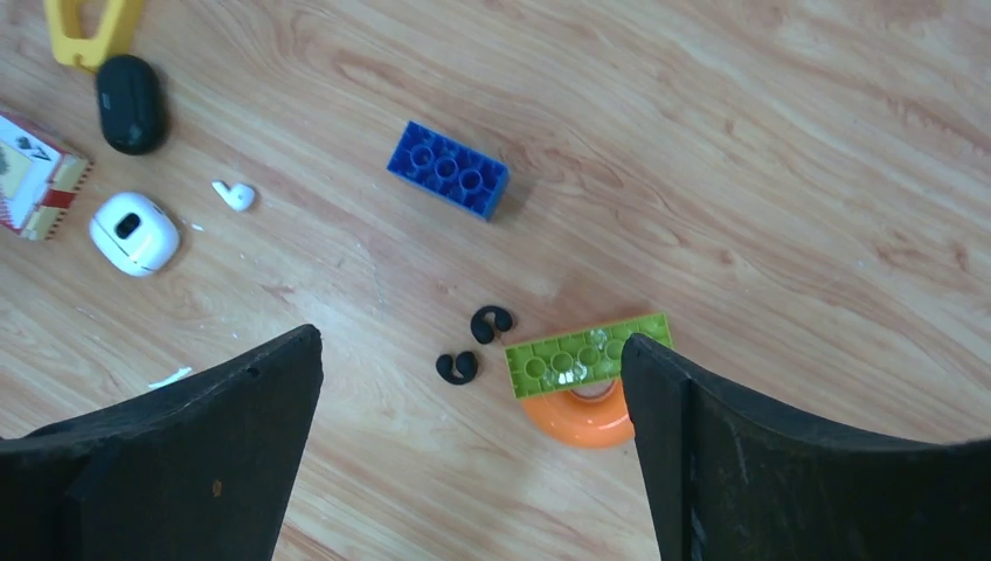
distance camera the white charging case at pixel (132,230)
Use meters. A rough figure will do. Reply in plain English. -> Relative to the camera, the white charging case at pixel (132,230) sits at a depth of 0.33 m.
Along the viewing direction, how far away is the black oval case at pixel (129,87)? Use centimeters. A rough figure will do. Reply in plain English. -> The depth of the black oval case at pixel (129,87) is 32 cm.
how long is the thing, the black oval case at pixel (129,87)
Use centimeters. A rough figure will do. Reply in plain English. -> The true length of the black oval case at pixel (129,87), not its pixel size, is 6 cm.
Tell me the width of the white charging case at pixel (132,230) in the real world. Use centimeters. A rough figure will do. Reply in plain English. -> The white charging case at pixel (132,230) is approximately 5 cm in width.
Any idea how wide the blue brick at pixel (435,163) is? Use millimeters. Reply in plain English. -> Width-wise, the blue brick at pixel (435,163) comes in at 32 mm.
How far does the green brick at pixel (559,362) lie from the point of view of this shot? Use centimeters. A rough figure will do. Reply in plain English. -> From the viewpoint of this photo, the green brick at pixel (559,362) is 30 cm away.
